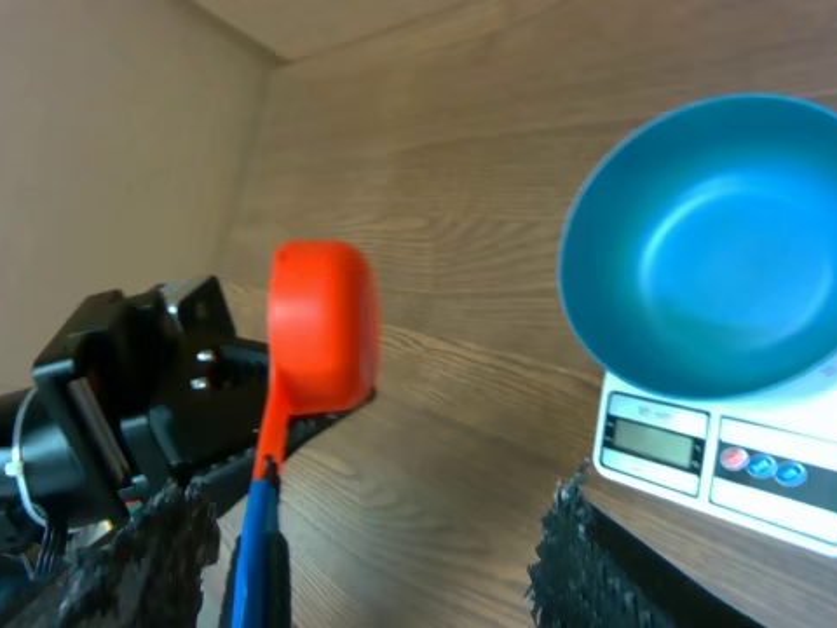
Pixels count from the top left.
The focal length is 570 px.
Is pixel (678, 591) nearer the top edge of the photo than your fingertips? no
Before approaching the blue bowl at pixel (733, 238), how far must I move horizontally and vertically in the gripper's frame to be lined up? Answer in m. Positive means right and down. (0.215, 0.032)
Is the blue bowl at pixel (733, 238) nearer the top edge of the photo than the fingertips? yes
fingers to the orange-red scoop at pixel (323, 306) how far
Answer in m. 0.095
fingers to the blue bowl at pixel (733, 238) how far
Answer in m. 0.342
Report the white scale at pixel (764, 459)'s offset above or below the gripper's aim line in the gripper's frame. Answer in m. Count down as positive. 0.145
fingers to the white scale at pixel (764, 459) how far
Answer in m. 0.330
